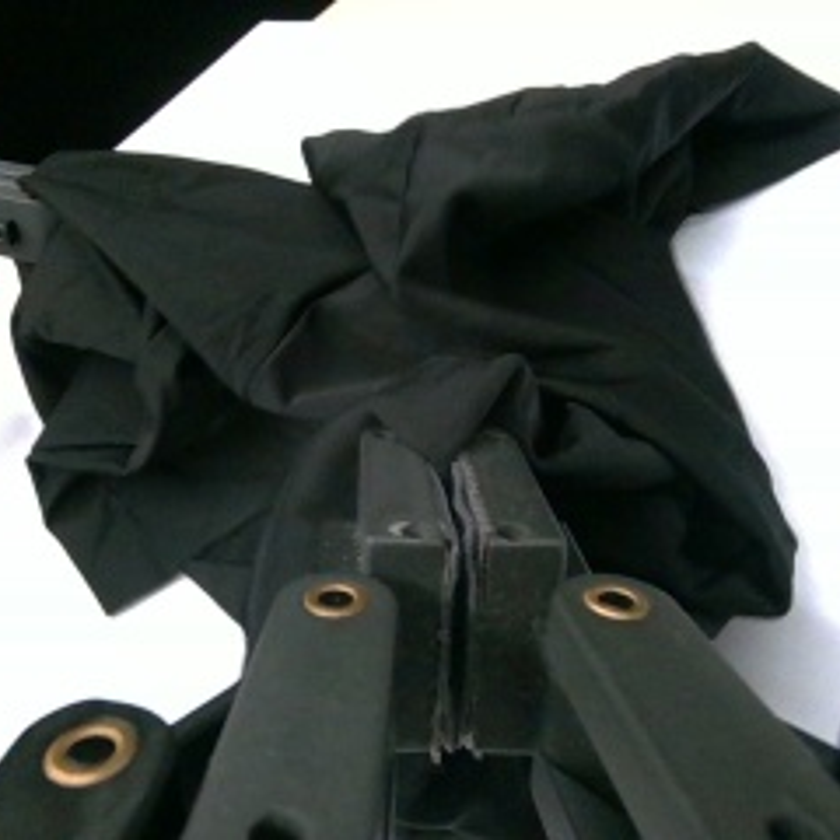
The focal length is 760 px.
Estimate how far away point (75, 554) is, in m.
0.27
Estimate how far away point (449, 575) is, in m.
0.08
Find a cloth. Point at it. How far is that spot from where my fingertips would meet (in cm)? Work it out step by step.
Where the fingertips would meet: pixel (411, 478), depth ≈ 11.2 cm
Cloth: pixel (432, 295), depth ≈ 18.8 cm
Ahead = object depth - fingertip depth = 18.8 - 11.2 = 7.6 cm
Right of the fingertips ≈ 1.1 cm
Down from the fingertips ≈ -3.9 cm
Straight-line distance = √(ahead² + right² + down²) = √(7.6² + 1.1² + (-3.9)²) = 8.6 cm
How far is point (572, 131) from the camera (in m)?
0.21
